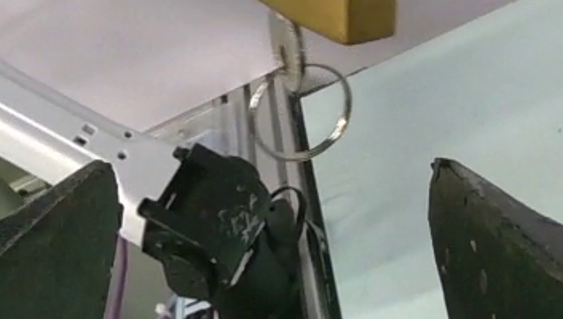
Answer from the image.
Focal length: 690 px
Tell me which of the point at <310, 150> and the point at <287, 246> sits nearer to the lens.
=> The point at <287, 246>.
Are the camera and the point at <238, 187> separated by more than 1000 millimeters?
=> No.
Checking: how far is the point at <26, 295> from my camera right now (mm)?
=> Approx. 91 millimeters.
